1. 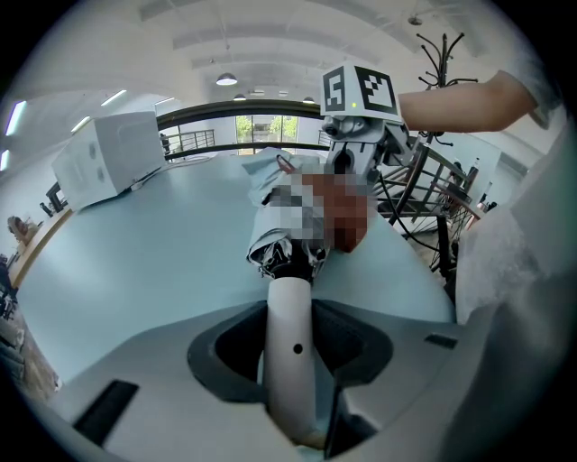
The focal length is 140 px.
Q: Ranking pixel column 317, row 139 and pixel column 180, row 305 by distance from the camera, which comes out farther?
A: pixel column 317, row 139
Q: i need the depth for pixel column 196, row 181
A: 31.8 cm
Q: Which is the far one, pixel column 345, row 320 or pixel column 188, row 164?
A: pixel column 188, row 164
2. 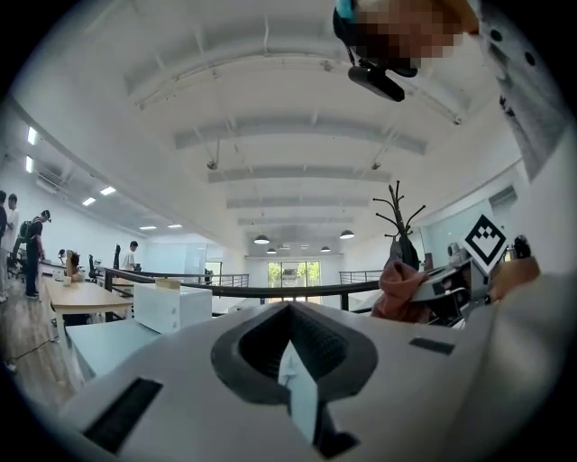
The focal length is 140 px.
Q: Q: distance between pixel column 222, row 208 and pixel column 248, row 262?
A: 304.2 cm
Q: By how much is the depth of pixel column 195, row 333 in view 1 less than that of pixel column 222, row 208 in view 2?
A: 478.5 cm
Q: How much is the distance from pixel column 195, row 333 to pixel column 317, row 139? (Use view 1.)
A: 615.8 cm
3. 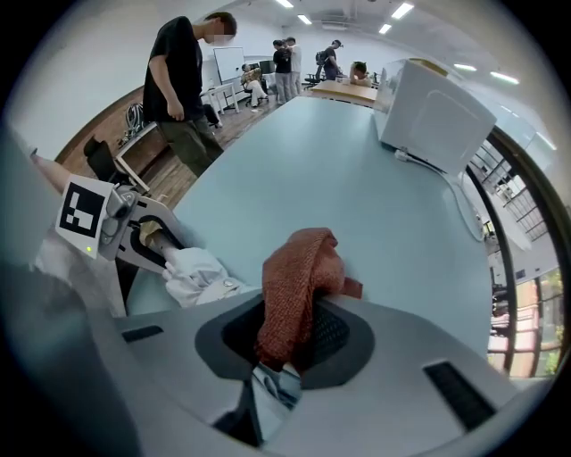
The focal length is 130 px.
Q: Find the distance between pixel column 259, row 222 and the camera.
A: 22.4 cm
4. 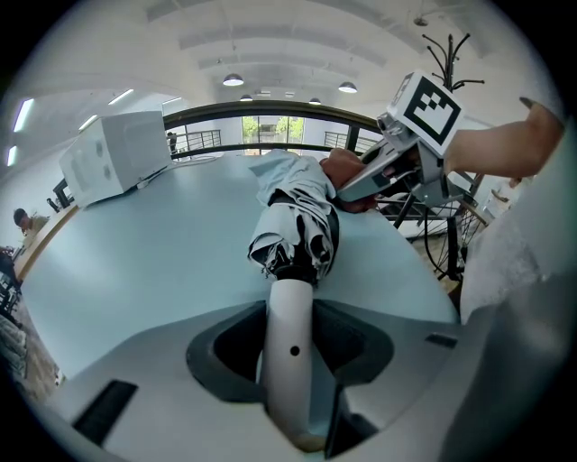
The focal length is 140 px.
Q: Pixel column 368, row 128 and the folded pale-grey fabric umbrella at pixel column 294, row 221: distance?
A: 100.4 cm
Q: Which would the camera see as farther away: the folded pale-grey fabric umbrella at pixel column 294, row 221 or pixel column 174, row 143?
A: pixel column 174, row 143
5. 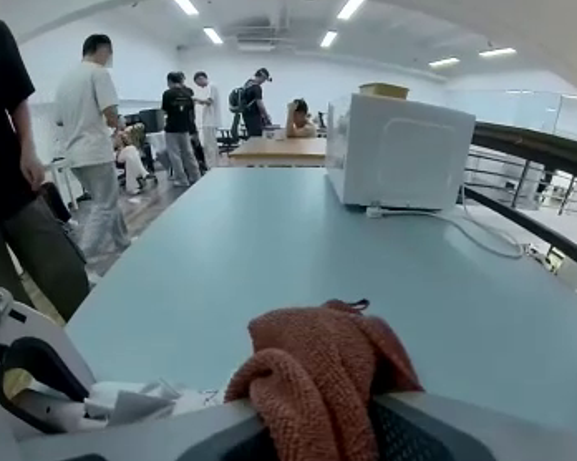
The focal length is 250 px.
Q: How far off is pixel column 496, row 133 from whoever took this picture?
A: 56.7 cm
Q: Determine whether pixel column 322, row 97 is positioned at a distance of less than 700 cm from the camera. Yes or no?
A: yes
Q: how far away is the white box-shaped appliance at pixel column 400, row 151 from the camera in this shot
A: 50.3 cm
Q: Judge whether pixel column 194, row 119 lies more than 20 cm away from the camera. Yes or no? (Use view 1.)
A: yes
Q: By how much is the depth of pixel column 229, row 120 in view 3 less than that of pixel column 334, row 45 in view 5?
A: 254.3 cm
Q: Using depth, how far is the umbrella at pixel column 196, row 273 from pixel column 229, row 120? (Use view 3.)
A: 379.2 cm
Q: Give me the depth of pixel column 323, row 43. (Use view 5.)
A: 514.7 cm
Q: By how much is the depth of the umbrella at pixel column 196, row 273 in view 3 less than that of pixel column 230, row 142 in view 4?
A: 461.2 cm
